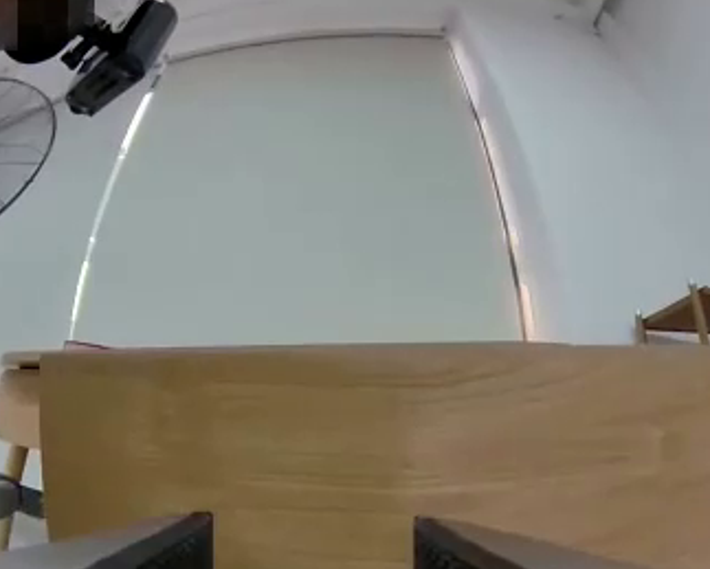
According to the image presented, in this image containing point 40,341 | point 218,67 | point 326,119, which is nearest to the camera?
point 40,341

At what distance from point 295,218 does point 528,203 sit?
868 mm

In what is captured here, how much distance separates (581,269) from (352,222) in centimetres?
80.7

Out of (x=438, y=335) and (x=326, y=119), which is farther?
(x=326, y=119)

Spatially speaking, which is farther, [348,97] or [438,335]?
[348,97]

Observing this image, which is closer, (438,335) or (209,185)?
(438,335)

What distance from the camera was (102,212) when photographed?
1345mm

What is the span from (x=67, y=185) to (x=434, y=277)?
1.921 m

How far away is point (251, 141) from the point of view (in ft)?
4.913

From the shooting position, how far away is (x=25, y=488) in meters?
0.647

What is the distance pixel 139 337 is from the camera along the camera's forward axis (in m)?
1.080

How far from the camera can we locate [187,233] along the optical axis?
4.178ft

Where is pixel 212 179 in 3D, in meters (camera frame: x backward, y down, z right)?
(-1.400, -0.487, -0.616)

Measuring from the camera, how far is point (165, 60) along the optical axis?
189.5 centimetres

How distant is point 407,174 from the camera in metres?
1.410

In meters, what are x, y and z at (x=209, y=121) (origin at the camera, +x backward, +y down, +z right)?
(-1.578, -0.859, -0.710)

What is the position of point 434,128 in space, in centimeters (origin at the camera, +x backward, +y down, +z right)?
(-154.8, -73.5, 37.4)

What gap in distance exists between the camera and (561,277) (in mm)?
984

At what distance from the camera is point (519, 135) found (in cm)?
125.1

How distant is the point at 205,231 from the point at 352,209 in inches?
23.36

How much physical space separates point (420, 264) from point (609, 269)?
2.121 ft

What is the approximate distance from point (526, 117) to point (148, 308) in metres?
1.691

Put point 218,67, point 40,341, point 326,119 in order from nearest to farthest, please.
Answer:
point 40,341, point 326,119, point 218,67
